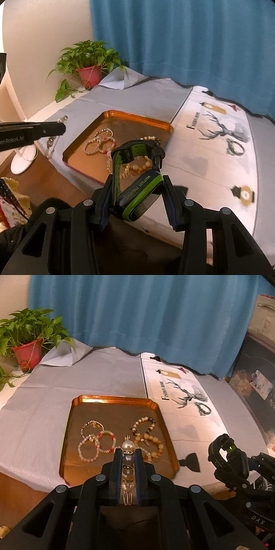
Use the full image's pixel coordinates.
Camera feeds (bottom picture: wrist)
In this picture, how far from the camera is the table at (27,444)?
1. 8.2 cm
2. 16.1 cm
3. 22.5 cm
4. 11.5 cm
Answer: 3
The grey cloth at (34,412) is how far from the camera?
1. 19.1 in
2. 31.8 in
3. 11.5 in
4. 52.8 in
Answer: 3
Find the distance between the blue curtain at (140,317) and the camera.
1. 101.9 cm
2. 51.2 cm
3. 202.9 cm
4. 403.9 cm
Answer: 2
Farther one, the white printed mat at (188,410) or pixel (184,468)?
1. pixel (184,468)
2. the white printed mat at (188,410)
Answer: 2
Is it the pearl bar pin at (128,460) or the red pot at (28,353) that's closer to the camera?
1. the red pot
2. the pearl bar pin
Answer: 2
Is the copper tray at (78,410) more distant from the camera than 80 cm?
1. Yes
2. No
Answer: 2
